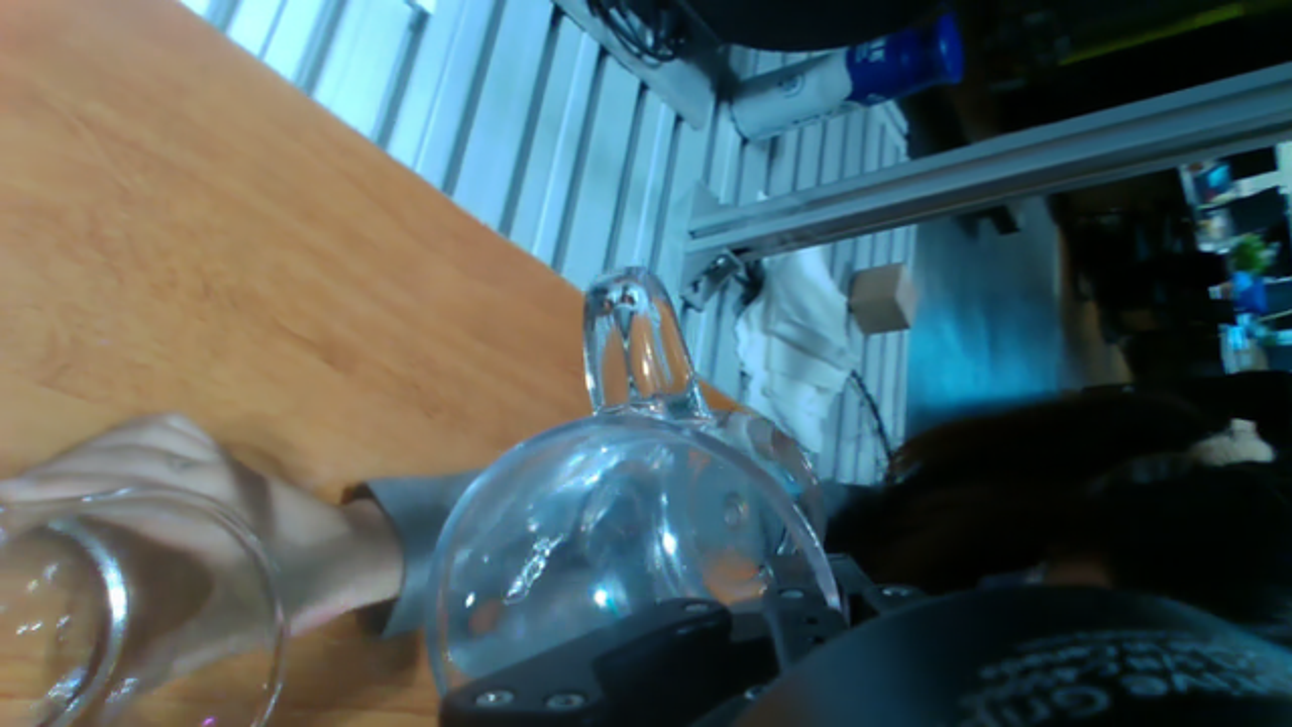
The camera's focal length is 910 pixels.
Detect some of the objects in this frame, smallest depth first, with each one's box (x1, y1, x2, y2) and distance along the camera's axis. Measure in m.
white cloth: [1189, 420, 1276, 466], 0.521 m
white cloth: [735, 246, 860, 452], 0.765 m
brown cardboard box: [850, 263, 919, 335], 0.898 m
green plant: [1229, 234, 1270, 275], 3.975 m

